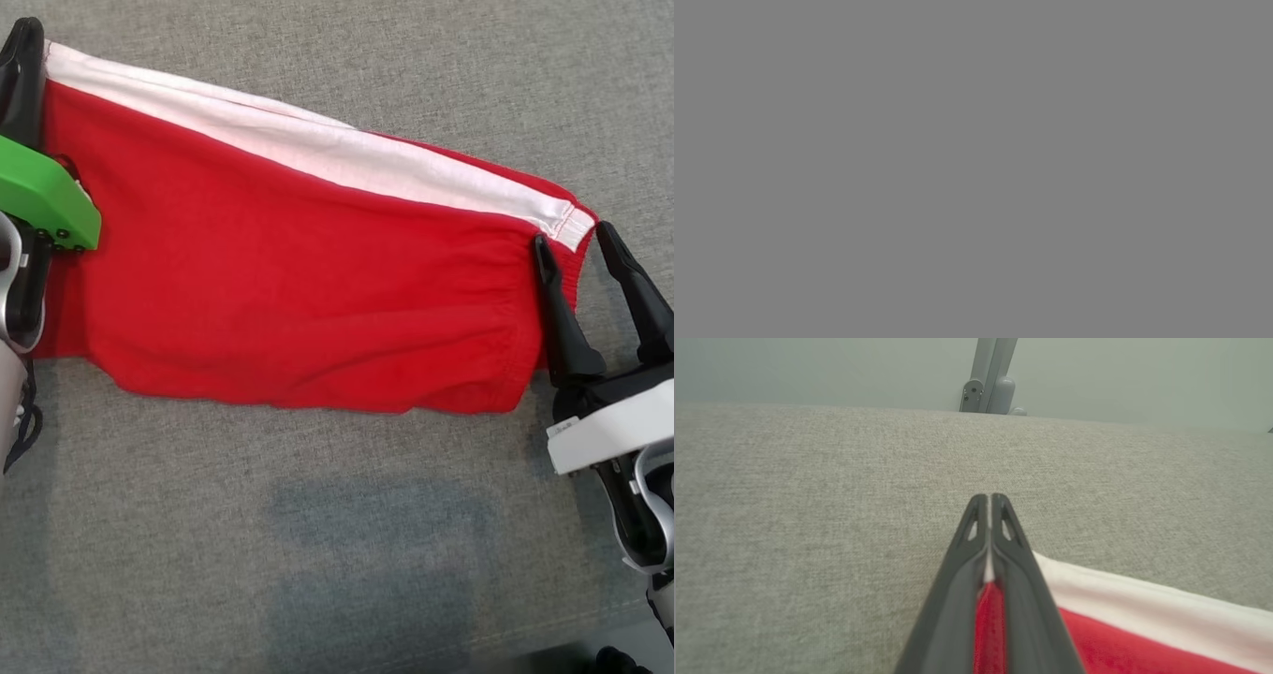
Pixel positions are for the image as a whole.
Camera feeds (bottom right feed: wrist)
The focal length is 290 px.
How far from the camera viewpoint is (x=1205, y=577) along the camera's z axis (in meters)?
0.126

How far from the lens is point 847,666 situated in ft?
0.264

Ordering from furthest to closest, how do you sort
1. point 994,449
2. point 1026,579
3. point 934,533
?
point 994,449, point 934,533, point 1026,579

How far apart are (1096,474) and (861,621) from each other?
5.20 inches

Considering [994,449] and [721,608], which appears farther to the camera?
[994,449]

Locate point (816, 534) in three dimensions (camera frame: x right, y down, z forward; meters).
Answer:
(-0.055, 0.010, 0.103)

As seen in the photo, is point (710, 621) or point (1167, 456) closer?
point (710, 621)

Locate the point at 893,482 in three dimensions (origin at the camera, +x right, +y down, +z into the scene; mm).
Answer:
(-34, -10, 126)

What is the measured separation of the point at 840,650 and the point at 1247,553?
0.186 metres

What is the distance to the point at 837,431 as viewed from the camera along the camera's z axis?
0.140 meters

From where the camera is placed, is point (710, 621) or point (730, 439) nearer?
point (710, 621)

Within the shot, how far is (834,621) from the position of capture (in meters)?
0.087

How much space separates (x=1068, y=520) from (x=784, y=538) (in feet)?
0.366

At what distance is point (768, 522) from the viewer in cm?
10.1

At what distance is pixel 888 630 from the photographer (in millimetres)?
89

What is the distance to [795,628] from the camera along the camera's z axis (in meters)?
0.083

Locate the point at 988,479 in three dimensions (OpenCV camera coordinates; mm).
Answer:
(6, -13, 140)

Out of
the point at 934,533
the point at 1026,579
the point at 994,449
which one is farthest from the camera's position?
the point at 994,449

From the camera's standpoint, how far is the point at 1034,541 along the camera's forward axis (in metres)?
0.121

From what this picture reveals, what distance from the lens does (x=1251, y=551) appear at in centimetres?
14.5

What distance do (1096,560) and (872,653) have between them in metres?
0.089

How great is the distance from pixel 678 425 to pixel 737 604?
0.096 meters

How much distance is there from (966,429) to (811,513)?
0.306ft
